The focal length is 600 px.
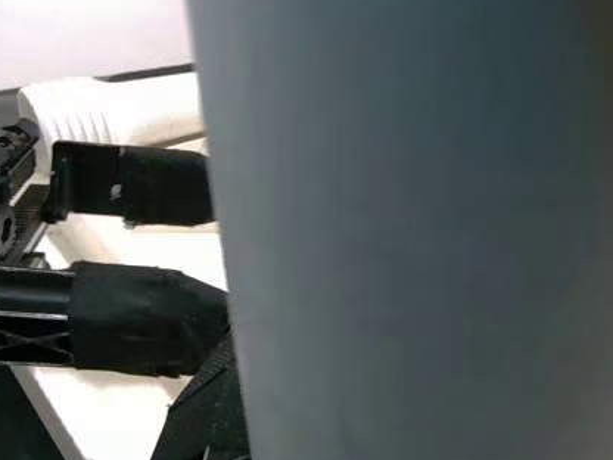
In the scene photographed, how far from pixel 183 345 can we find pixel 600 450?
0.095 meters

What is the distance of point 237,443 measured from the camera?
6.6cm

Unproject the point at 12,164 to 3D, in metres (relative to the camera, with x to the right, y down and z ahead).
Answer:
(-0.076, -0.017, 0.162)

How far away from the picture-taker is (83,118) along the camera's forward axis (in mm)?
308

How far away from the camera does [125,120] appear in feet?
1.057

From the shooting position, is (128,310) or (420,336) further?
(128,310)

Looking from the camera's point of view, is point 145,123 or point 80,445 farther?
point 145,123

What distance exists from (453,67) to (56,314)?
0.375 feet

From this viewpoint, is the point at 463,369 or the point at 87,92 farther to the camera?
the point at 87,92

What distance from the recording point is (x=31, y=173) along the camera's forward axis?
17.8cm

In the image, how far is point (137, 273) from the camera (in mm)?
138

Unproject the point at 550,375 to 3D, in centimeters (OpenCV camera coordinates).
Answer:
(2.0, 1.2, 4.7)

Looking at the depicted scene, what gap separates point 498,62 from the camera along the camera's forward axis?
3.8 centimetres

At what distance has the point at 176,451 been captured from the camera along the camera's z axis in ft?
0.224

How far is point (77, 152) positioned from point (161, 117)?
146 millimetres

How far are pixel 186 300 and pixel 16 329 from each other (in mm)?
38

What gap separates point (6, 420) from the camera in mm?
228

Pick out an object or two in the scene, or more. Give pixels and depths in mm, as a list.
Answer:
- leg [485,218]: 42 mm
